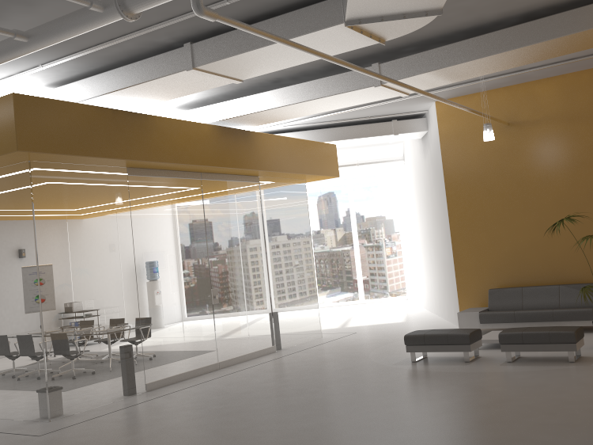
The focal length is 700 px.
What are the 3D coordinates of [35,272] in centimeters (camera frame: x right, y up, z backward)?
(-328, -63, -875)

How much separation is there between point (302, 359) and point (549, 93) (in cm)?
657

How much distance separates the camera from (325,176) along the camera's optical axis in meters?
14.6

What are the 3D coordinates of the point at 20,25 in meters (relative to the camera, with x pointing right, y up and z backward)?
(-2.97, 2.12, -7.42)

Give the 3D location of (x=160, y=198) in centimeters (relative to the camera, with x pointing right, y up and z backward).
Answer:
(-212, 38, -1083)

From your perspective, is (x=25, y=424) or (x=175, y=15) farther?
(x=25, y=424)

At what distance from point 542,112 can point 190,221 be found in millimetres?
6727

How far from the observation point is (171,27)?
26.2ft

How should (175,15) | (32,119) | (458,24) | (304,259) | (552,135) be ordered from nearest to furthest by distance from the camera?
1. (175,15)
2. (32,119)
3. (458,24)
4. (552,135)
5. (304,259)

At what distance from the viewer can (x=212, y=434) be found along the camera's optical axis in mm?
7295

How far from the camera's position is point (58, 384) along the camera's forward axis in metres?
8.83

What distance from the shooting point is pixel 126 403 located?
9.41 meters

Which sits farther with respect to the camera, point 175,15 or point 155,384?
point 155,384

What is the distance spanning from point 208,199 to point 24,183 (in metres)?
3.59

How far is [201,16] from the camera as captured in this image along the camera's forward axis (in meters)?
5.59

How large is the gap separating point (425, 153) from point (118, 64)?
8.45 m

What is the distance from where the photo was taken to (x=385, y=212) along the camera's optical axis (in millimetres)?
22042

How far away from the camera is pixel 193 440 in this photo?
711 cm

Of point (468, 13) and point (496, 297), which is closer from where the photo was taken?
point (468, 13)

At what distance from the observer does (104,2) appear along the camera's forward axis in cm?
600

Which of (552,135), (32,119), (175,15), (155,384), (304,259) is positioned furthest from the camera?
(304,259)

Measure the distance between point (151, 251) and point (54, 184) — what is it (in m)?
1.98

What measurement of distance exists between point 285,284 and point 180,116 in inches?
153
